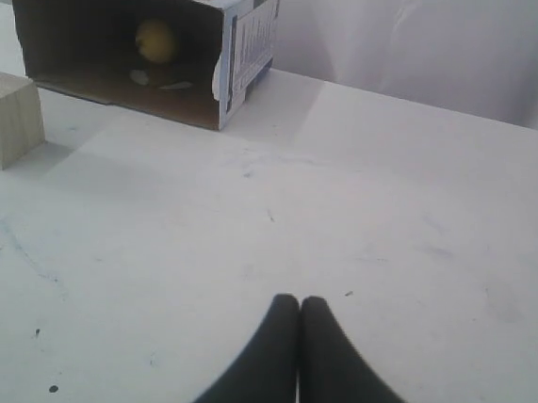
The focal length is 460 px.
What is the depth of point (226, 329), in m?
0.32
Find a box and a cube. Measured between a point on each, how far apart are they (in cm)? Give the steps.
Box: at (248, 40), depth ≈ 54.0 cm
Cube: at (18, 118), depth ≈ 41.9 cm
Difference across the image ≈ 22.3 cm
Depth difference = 54.0 - 41.9 = 12.1 cm
Total distance = √(difference across the image² + depth difference²) = √(22.3² + 12.1²) = 25.4 cm
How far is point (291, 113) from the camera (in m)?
0.60
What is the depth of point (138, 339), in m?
0.30
